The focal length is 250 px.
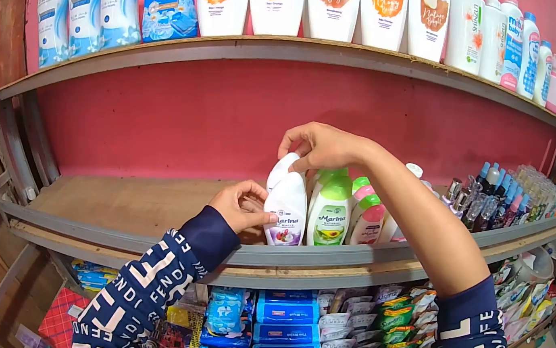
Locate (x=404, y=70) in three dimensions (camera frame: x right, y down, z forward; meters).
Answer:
(0.196, -0.160, 0.322)

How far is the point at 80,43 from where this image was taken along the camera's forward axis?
31.5 centimetres

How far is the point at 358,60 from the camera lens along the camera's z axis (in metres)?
0.314

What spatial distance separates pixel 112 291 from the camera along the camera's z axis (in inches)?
8.38

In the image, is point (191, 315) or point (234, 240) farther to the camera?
point (191, 315)

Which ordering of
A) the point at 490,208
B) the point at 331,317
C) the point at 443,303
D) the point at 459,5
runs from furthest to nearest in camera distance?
1. the point at 331,317
2. the point at 490,208
3. the point at 459,5
4. the point at 443,303

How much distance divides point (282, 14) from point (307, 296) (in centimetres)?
73.9

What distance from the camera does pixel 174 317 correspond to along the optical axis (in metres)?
0.640

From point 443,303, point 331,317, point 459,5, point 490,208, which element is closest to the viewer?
point 443,303

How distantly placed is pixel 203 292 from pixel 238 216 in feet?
1.807

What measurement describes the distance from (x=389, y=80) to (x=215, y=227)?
0.512m

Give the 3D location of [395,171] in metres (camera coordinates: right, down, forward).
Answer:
(0.134, -0.003, 0.260)

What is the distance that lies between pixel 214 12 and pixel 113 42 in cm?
19.1

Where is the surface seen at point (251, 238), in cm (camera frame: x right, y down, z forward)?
(-5.2, 12.7, 47.0)

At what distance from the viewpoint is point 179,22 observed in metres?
0.325

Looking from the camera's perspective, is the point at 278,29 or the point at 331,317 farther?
the point at 331,317

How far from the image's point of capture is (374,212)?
15.08 inches

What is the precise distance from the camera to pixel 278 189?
1.173 feet

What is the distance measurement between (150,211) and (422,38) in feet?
2.120

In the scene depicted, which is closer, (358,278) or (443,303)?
(443,303)

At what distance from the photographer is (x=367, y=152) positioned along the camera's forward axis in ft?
0.911

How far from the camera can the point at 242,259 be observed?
0.358 m

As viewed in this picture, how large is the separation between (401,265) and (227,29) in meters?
0.497
